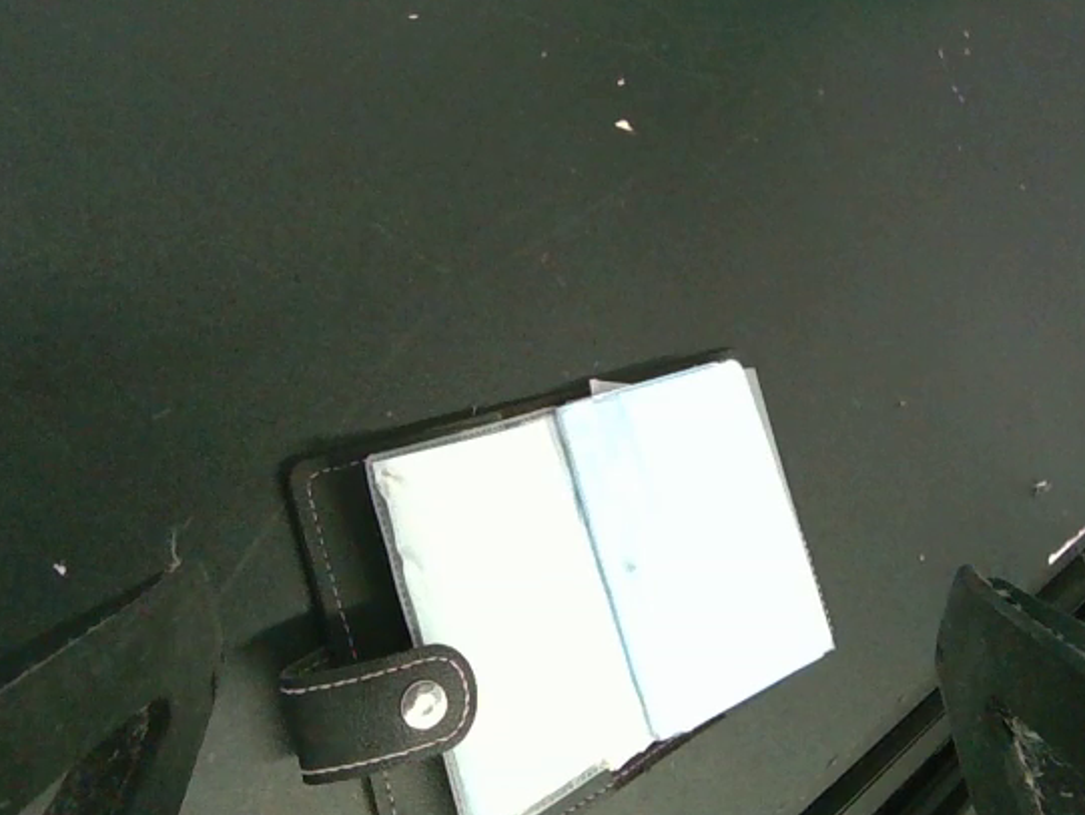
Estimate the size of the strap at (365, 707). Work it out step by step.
Physical size ≈ 3.7 cm
Opposite edges: (290, 723), (475, 686)
Size in the image = √((475 − 290)² + (723 − 686)²) = 189 px
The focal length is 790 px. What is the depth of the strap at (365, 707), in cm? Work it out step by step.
Depth = focal length × physical size ÷ size in the image = 790 × 3.7 ÷ 189 = 15.5 cm
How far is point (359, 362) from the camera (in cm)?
20.0
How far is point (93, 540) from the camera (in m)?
0.16
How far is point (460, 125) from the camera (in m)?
0.24
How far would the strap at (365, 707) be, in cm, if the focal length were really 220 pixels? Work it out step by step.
Depth = focal length × physical size ÷ size in the image = 220 × 3.7 ÷ 189 = 4.3 cm
